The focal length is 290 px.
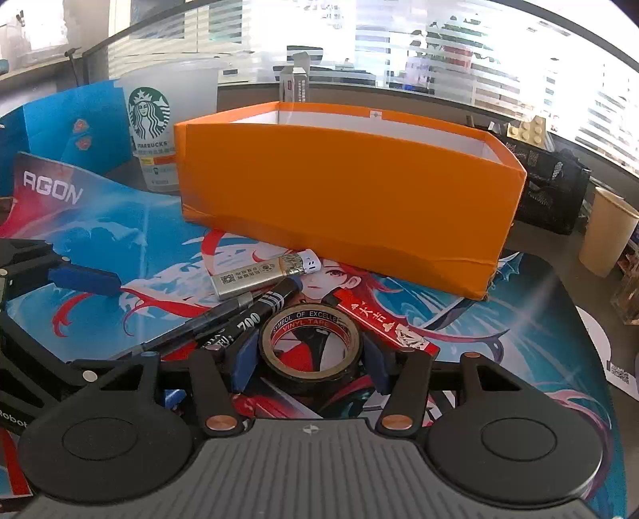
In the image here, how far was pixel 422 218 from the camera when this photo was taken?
0.184m

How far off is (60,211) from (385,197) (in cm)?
44.8

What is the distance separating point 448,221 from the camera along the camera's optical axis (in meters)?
0.176

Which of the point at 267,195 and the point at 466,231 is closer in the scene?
the point at 466,231

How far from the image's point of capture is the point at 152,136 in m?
0.318

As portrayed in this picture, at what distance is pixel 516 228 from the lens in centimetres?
31.2

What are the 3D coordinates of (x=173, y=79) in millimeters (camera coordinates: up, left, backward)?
(221, 159, -278)

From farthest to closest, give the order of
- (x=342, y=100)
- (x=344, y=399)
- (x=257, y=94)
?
(x=257, y=94) > (x=342, y=100) > (x=344, y=399)

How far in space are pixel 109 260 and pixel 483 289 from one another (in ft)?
1.036

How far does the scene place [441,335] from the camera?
0.569 ft

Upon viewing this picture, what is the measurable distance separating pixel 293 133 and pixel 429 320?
0.509 feet

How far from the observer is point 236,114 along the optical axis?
12.01 inches

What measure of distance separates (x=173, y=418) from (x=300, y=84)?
1.511 ft

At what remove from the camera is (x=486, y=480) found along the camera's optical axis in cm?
3.6

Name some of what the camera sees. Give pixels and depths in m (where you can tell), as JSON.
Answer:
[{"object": "grey pen", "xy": [200, 323], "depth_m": 0.168}, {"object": "red stick", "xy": [383, 323], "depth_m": 0.174}, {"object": "silver lighter", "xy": [264, 274], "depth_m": 0.208}, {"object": "black mesh basket", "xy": [551, 192]}, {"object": "black marker", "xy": [256, 315], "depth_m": 0.154}, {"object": "paper cup", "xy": [607, 232]}]

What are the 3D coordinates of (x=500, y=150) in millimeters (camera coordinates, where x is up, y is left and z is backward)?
(108, -181, -223)

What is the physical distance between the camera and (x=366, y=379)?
14.5 centimetres
